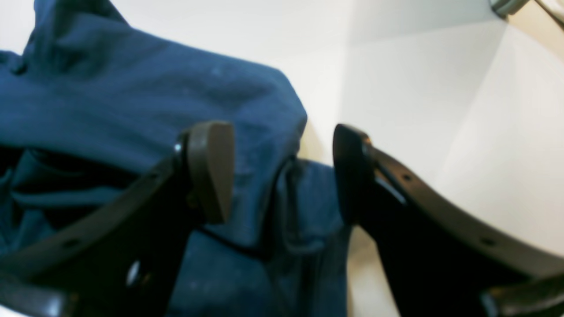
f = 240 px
How far is point <554, 180> away from point <249, 100>? Answer in mm. Leave out the unit.
281
Is point <212, 304> farther from the camera than point <79, 27>? Answer yes or no.
No.
For the log: distance between point <79, 27> and point <537, 180>? Answer in mm. Leave out the unit.
387
If I'm looking through this camera, how far away is point <249, 100>? Answer in mm. Leave out the unit.
176
For this image, determine the depth of point <537, 180>. Answer in mm. Leave out the unit.
212
Which lies at a shorter distance from the camera: point <34, 97> or point <554, 180>?
point <34, 97>
depth of point <313, 178>
Answer in mm. Leave out the unit.
149
